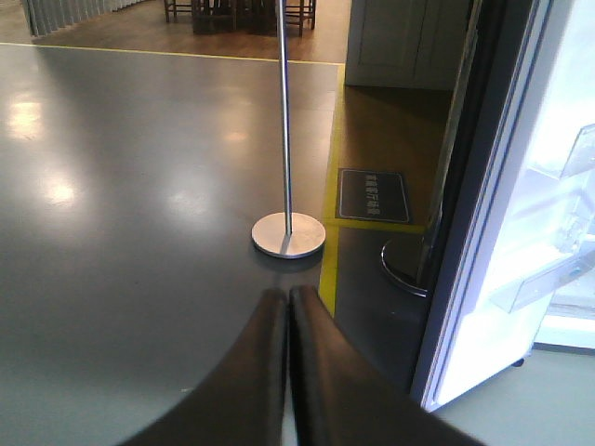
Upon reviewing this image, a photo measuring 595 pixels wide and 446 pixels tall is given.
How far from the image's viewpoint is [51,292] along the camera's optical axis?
56.84 inches

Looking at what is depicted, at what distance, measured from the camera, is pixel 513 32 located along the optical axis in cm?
62.8

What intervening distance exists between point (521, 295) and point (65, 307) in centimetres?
122.4

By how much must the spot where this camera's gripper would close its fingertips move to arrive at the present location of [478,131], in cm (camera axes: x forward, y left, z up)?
(59.1, -29.5, 13.9)

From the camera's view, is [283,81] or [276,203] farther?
[276,203]

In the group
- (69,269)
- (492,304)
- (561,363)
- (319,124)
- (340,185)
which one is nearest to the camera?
(492,304)

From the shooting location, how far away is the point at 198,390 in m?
0.07

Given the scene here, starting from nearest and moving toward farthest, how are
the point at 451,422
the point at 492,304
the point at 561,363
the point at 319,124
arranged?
1. the point at 492,304
2. the point at 451,422
3. the point at 561,363
4. the point at 319,124

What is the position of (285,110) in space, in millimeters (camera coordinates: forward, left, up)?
(1390, 2, 280)

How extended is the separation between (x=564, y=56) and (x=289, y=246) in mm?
1085

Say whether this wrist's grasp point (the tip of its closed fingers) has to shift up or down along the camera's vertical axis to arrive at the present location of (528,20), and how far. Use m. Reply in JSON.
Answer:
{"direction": "up", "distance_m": 0.268}

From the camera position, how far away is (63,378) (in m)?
1.17

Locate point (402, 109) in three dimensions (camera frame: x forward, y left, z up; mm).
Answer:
(2908, -729, 589)

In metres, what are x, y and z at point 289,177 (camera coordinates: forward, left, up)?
(1.526, -0.010, 0.082)

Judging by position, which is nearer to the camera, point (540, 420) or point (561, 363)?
point (540, 420)

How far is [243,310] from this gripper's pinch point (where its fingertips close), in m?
1.29

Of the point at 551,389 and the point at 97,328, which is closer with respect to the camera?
the point at 551,389

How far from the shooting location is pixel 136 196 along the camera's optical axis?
1.95 m

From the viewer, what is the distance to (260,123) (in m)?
2.67

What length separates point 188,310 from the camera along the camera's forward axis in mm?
1374

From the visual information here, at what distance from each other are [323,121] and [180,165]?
0.95m

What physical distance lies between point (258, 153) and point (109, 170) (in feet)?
2.33

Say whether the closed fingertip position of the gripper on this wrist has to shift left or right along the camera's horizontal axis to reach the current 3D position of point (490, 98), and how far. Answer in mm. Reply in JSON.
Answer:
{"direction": "right", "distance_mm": 299}

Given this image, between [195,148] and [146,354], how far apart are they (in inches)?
52.17

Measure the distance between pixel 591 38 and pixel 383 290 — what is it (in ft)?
3.11

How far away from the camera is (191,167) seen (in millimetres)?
2177

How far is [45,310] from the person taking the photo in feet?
4.51
